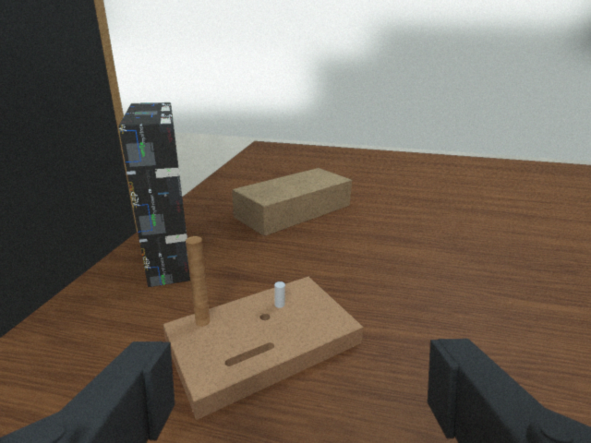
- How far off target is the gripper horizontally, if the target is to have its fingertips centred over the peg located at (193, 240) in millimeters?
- About 138 mm.
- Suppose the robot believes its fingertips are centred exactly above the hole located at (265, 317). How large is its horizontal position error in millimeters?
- About 131 mm.
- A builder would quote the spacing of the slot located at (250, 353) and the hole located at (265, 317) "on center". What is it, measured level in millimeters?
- About 35 mm.
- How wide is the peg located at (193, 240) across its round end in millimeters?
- About 10 mm.
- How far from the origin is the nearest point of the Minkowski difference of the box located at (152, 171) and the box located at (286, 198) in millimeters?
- About 57 mm.
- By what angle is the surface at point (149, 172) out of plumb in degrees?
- About 0°.
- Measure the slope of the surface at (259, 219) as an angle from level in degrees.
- About 90°.
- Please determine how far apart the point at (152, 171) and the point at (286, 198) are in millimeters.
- About 161 mm.
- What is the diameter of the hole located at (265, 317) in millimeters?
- About 7 mm.
